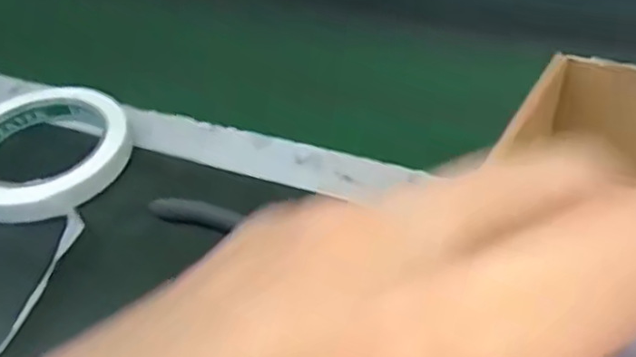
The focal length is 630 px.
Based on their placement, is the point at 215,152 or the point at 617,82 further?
the point at 215,152

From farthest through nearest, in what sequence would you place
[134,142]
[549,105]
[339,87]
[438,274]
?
[339,87] > [134,142] > [549,105] > [438,274]

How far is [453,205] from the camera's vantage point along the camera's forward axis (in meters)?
0.10

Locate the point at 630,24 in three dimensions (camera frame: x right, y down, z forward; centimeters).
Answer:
(42.6, -21.0, 85.9)

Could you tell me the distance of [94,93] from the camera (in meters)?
0.41

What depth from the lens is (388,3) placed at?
798 millimetres

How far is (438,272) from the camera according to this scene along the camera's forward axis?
0.267 feet

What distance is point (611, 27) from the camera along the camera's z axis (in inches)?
34.12

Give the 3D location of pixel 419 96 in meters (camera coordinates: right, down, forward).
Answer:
(0.139, -0.112, 0.864)

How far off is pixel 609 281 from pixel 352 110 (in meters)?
0.75

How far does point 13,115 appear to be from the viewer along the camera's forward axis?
1.305 ft

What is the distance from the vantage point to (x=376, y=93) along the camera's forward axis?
0.84m

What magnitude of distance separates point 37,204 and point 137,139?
0.08 metres

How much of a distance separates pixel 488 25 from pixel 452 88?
98mm

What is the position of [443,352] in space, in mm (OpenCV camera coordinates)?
(14, 19, 70)

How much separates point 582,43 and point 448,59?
19.3cm

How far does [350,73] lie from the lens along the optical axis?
0.80m

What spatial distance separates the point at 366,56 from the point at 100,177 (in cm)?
50.4

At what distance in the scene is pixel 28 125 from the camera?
411 mm

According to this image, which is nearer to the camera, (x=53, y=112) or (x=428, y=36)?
(x=53, y=112)

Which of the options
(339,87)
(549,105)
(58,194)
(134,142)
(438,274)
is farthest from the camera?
(339,87)

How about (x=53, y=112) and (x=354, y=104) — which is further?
(x=354, y=104)

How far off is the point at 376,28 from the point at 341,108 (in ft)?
0.36
